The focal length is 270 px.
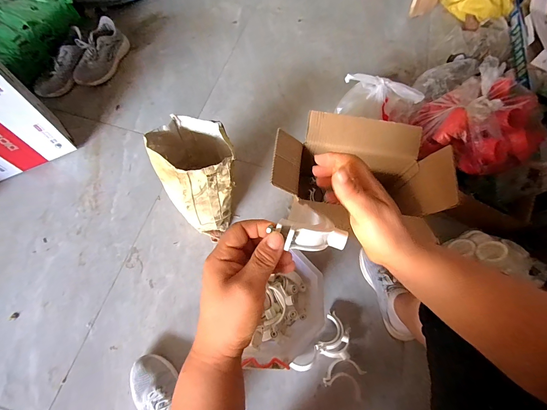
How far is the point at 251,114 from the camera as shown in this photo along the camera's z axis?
1004 millimetres

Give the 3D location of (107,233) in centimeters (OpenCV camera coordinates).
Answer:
(-50.1, 8.6, 80.9)

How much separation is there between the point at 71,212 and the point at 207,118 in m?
0.547

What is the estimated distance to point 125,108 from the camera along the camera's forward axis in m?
1.018

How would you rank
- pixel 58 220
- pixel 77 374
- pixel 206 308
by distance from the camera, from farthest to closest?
1. pixel 58 220
2. pixel 77 374
3. pixel 206 308

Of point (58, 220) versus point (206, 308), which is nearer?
point (206, 308)

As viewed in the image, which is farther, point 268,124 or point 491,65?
point 268,124

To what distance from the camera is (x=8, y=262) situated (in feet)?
2.483

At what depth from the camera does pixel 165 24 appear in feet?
4.141

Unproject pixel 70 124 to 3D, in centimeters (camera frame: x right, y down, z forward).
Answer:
(-74.1, -29.4, 97.6)

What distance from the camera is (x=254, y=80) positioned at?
109.2cm

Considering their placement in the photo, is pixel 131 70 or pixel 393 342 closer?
pixel 393 342

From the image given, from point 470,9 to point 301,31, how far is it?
0.777m

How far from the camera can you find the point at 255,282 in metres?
0.219

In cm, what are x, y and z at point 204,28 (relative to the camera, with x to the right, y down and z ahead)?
(-31.8, -81.2, 122.9)

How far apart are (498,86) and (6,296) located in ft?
4.889

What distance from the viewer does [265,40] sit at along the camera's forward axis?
119.7 cm

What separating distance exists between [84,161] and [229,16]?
0.910 m

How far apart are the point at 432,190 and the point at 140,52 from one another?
1.255 metres

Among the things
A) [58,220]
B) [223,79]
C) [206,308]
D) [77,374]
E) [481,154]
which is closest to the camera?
[206,308]

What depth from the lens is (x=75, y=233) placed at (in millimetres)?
805

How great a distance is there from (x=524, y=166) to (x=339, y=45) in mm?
868

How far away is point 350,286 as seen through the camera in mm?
762
